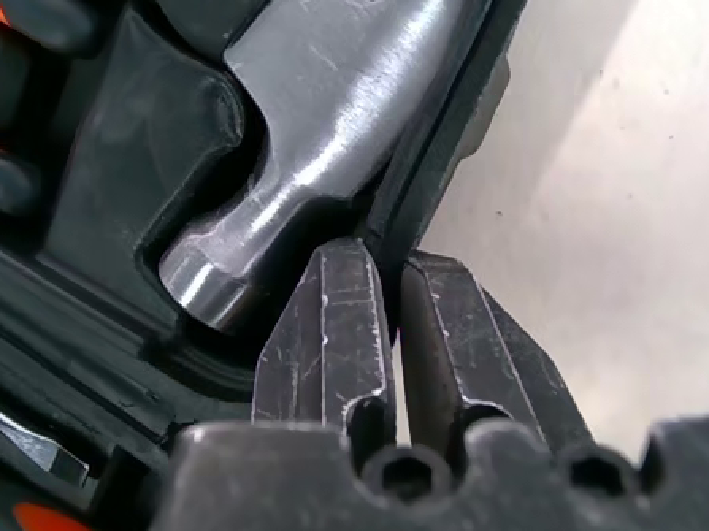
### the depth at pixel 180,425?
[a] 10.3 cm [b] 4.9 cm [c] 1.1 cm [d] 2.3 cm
a

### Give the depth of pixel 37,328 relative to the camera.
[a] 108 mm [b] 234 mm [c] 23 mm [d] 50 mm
a

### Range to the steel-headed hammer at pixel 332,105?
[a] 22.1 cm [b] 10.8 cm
b

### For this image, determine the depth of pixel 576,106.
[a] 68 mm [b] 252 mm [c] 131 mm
c

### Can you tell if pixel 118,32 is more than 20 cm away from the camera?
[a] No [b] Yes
a

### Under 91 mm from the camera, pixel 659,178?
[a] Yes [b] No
b

